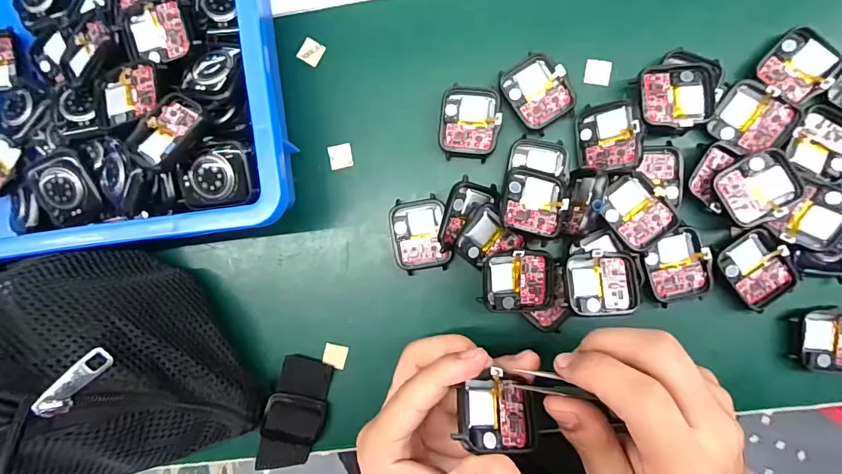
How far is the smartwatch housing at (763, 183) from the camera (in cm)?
25.5
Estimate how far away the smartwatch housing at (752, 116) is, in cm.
25.7
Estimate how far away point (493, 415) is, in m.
0.210
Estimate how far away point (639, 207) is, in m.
0.255
